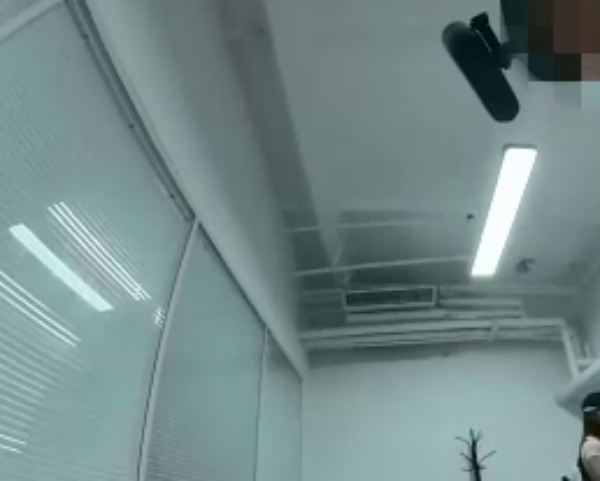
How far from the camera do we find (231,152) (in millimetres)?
2339

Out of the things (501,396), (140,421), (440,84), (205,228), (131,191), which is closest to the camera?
(140,421)

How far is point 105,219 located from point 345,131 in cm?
181.2

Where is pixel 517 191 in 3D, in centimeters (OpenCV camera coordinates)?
(132.7, -38.4, 200.4)

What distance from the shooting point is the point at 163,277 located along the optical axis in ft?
4.966

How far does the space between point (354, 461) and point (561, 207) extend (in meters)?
3.035

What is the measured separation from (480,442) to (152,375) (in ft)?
9.784

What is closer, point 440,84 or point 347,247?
point 440,84

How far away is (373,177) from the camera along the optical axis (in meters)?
2.842

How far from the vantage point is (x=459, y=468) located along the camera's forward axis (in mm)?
2511

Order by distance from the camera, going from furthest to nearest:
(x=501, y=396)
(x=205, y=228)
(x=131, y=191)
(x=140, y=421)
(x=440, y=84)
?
(x=501, y=396)
(x=440, y=84)
(x=205, y=228)
(x=131, y=191)
(x=140, y=421)

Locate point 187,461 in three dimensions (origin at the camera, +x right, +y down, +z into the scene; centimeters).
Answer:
(-53.5, 89.2, 132.3)

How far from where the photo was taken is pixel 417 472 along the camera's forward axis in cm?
258.3

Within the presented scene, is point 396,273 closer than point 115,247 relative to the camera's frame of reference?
No

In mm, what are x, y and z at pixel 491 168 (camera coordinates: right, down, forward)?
(1454, -647, 2583)

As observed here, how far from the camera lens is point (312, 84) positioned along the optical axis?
2380 millimetres

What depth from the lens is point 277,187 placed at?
10.138 ft

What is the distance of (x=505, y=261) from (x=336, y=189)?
1802mm

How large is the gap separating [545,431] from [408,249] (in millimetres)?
2357

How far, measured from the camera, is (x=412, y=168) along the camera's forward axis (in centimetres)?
273.1

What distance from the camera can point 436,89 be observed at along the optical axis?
7.434 ft

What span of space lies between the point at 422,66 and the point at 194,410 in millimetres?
2338

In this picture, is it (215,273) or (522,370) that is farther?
(522,370)
